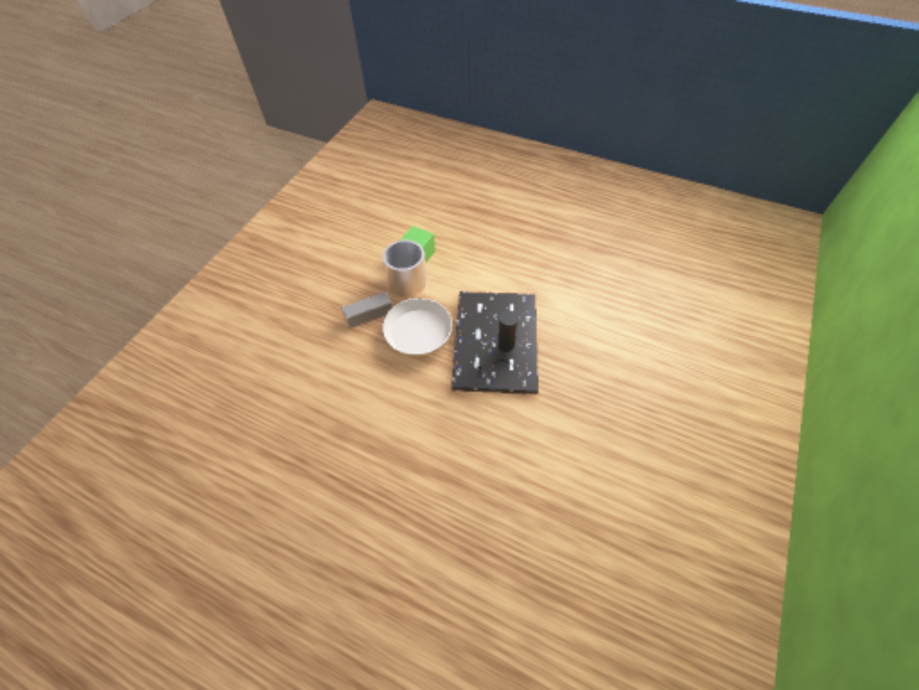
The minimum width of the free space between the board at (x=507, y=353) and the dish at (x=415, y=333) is 1cm.
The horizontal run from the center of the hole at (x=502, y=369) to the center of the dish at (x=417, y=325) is 15cm.
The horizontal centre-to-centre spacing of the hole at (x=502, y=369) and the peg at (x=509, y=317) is 4cm.
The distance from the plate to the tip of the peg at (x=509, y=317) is 7cm.
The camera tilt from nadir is 33°.
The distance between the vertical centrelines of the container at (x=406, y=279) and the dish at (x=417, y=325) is 11cm.
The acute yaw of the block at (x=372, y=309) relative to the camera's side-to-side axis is 25°.
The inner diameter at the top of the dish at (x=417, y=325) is 10cm.
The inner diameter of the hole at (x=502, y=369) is 3cm.
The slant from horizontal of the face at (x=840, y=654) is 90°.
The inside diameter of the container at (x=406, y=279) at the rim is 6cm.
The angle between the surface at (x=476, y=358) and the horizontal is 1°.
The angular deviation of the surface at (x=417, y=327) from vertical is 90°.
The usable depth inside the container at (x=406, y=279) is 6cm.
